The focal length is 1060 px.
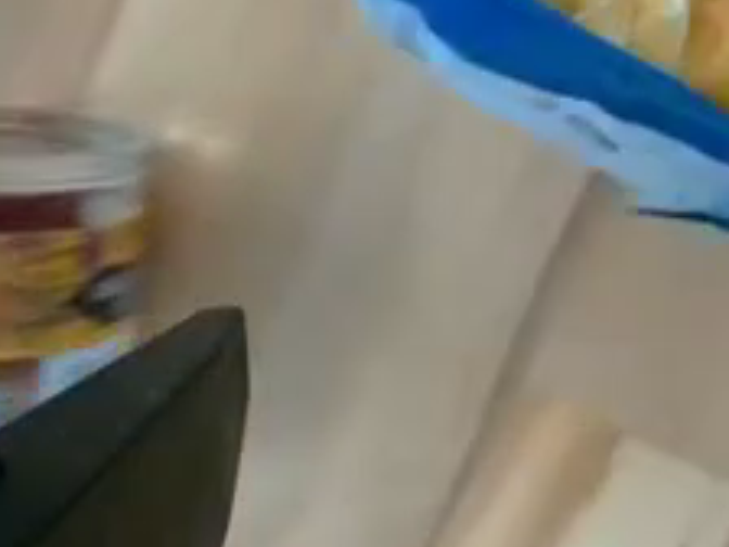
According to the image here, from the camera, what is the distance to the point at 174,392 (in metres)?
0.087

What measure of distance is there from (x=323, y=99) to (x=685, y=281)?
0.215 feet

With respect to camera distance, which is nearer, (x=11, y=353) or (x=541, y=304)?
(x=11, y=353)

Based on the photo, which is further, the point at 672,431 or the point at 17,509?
the point at 672,431

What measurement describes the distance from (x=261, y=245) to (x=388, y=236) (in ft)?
0.071

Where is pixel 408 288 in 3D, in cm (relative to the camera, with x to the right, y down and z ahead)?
(0.8, 0.2, 17.7)

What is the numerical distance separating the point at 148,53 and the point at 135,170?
0.072ft

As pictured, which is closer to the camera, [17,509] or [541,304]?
[17,509]

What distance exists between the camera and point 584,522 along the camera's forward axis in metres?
0.184

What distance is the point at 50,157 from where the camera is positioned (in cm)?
16.3

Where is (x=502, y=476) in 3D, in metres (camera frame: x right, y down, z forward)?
(0.024, 0.034, 0.184)

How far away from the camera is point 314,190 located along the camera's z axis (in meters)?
0.175

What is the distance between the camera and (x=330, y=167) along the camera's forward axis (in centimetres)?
17.4

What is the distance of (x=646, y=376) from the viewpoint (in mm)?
175

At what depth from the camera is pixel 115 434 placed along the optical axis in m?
0.079

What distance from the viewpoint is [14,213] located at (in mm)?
150
